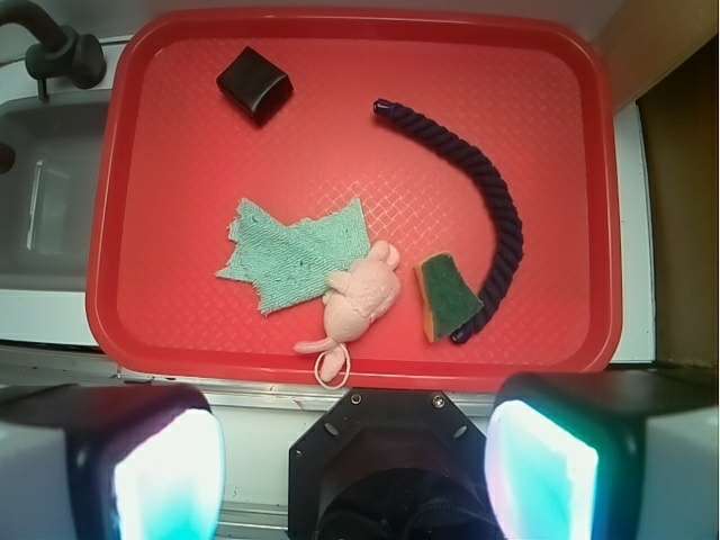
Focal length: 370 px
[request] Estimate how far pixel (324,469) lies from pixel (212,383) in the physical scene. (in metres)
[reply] Estimated: 0.107 m.
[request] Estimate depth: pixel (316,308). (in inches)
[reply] Depth: 11.3 in.
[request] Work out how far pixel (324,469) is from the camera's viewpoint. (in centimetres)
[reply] Somewhere near 25.5 cm.
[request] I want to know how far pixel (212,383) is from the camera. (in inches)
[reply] Pixel (212,383) sits about 11.2 in away.
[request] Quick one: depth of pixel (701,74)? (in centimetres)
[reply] The depth is 23.1 cm.
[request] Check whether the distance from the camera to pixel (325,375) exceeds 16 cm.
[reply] Yes
